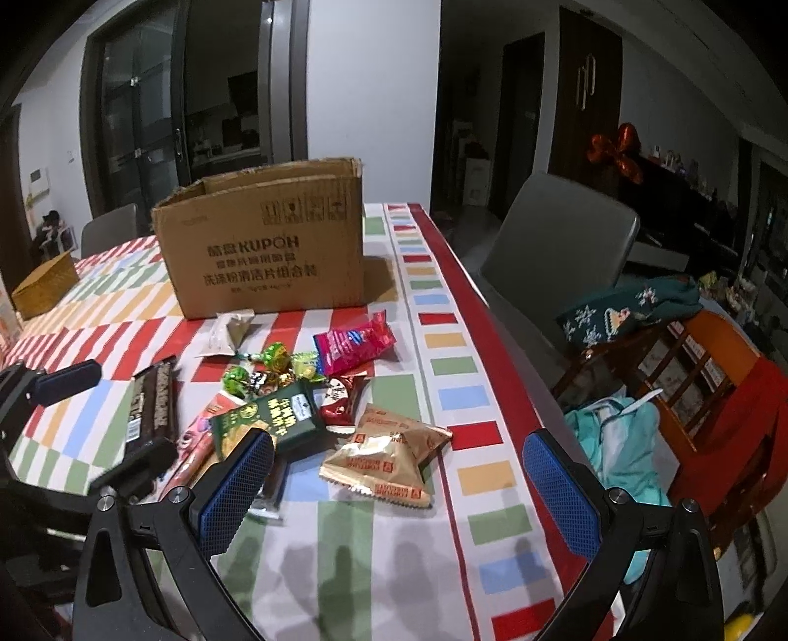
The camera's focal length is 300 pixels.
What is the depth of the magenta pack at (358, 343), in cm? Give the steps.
Physical span ≈ 7.0 cm
Edge pixels: (318, 358), (392, 331)
Span in pixels = √((392 − 318)² + (358 − 331)²) = 79 px
Depth = focal length × physical span / span in pixels = 300 × 7.0 / 79 = 26.6 cm
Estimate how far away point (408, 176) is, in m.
1.321
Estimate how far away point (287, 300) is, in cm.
32.1
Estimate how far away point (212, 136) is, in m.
2.619
